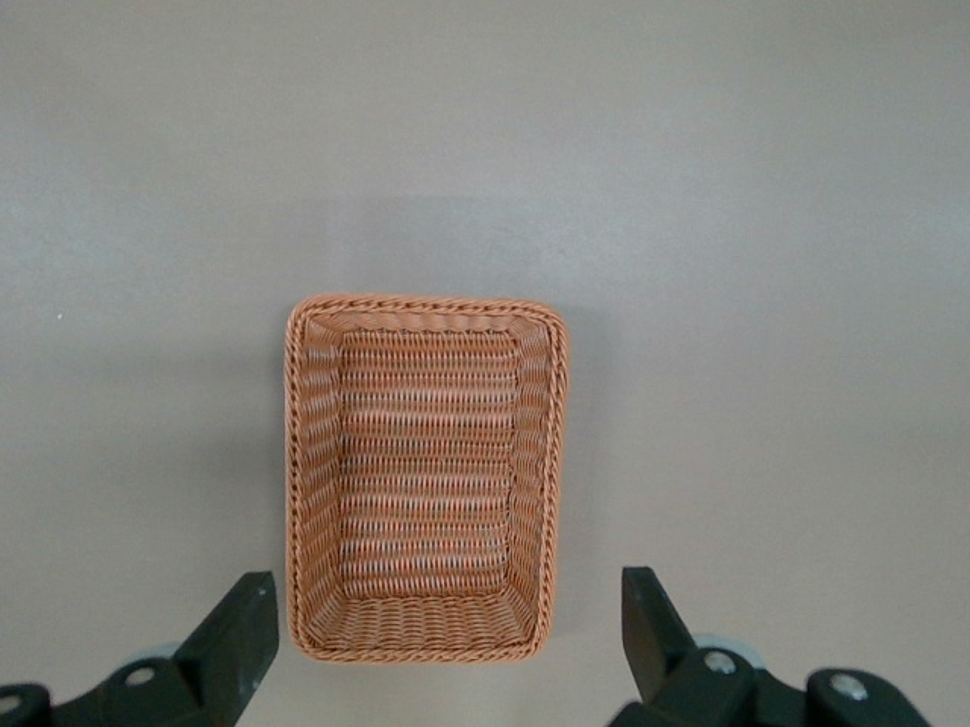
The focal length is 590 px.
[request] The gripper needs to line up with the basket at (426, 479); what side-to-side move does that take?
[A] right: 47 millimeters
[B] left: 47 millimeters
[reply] B
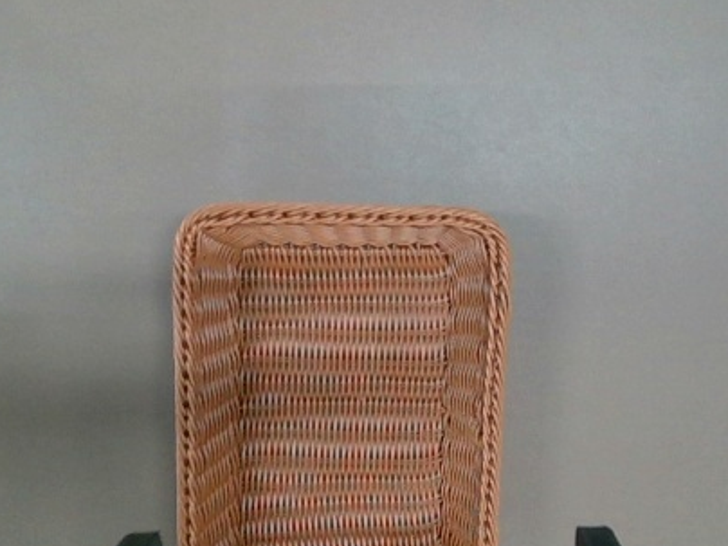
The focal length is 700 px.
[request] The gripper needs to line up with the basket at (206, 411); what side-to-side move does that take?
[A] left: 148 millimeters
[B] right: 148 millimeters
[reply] A
